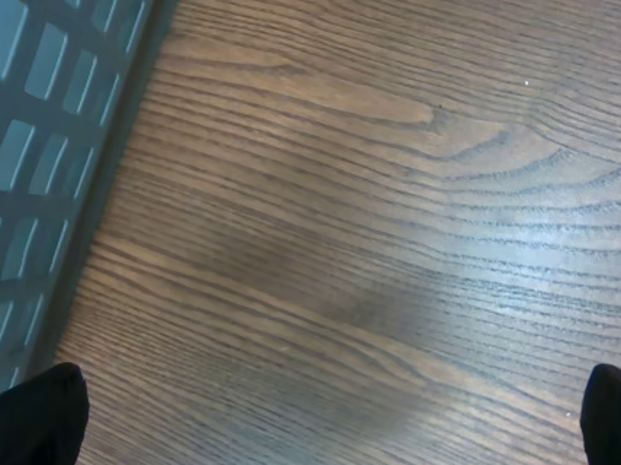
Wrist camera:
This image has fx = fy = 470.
> Looking at this photo, what's the depth of the surface at [382, 260]? Report lengths in m. Reply in plain English.
Around 0.248 meters.
> Is distance camera to the surface at [447, 433] smaller than 0.5 meters?
yes
> How far are the surface at [382, 260] and the surface at [115, 126] from each other? Report lengths in m. Reply in plain English.
Looks like 0.154 meters.
> Where along the depth axis is the surface at [140, 420], counting from the camera? Report lengths in m. Reply in plain English.
Looks like 0.264 meters.
> How far from the camera would you say the surface at [303, 55] is? Report lengths in m. Reply in plain English.
It's roughly 0.258 meters from the lens.
